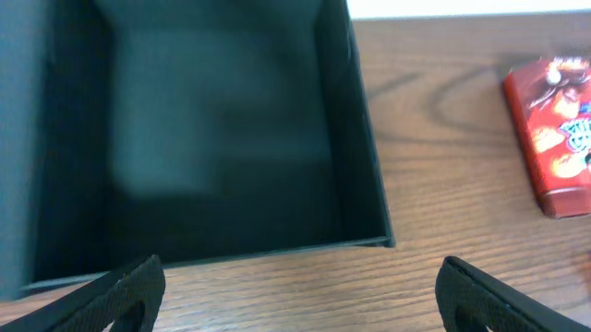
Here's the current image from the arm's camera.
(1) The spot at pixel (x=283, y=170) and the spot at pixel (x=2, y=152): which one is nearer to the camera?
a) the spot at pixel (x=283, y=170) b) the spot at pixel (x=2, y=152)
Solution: b
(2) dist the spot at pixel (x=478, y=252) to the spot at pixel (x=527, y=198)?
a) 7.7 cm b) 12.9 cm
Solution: a
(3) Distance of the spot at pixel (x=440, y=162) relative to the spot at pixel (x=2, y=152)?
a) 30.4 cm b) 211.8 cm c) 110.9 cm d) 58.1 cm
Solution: a
